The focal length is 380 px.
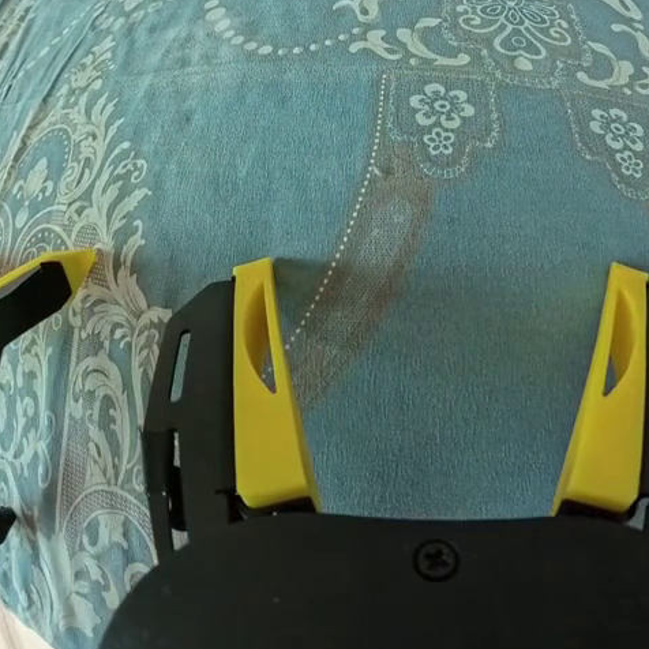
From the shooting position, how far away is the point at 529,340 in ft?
0.64

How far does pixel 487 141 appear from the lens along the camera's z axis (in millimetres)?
225

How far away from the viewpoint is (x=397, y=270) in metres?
0.22

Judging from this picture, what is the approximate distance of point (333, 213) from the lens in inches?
9.49

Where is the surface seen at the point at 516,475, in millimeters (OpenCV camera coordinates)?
(98, 86, 184)

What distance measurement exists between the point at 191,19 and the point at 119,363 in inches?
13.74

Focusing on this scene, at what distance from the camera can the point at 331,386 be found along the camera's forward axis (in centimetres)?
22.0

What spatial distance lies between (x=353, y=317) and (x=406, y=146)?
122 mm

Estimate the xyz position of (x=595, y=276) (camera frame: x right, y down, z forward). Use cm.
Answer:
(16.2, -2.6, 19.0)

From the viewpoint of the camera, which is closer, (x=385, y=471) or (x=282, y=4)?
(x=385, y=471)

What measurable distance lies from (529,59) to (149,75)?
0.36m

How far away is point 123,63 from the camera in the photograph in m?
0.34

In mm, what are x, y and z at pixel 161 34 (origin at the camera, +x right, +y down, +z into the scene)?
(-202, -297, 336)

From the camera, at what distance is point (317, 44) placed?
278 mm

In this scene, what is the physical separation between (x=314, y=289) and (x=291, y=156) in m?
0.10

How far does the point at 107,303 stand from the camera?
10.74 inches

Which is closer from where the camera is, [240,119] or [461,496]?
[461,496]

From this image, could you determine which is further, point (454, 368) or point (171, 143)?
point (171, 143)

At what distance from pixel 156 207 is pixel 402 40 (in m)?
0.24

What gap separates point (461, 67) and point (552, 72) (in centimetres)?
7.7

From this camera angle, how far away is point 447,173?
22.7 cm
